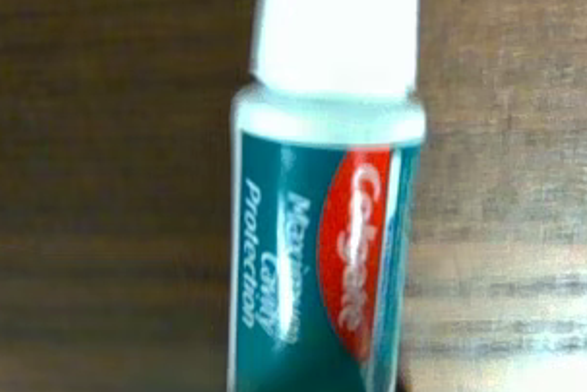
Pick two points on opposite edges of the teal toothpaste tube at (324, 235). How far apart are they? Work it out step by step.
Real size ~ 2.1 cm
Edges: (233, 233), (405, 238)
Size in the image = sqrt((405 - 233)**2 + (238 - 233)**2) = 172 px
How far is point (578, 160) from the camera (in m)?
0.09
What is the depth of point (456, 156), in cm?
8.8
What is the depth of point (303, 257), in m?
0.07
